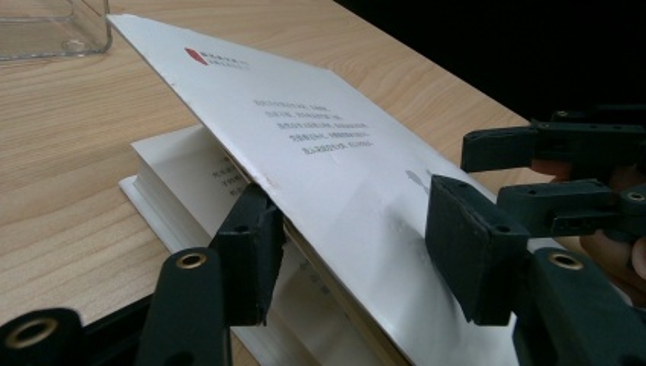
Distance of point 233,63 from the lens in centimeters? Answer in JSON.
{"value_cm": 13.6}
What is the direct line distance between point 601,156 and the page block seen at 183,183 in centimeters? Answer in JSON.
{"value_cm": 21.3}
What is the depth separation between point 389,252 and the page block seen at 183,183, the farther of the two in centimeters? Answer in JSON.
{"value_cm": 4.5}
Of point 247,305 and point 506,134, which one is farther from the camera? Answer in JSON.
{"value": "point 506,134"}
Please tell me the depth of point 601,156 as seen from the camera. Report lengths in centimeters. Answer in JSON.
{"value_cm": 17.7}
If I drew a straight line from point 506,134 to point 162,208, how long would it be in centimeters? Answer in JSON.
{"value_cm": 18.2}
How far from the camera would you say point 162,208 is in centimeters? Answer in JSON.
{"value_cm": 15.0}
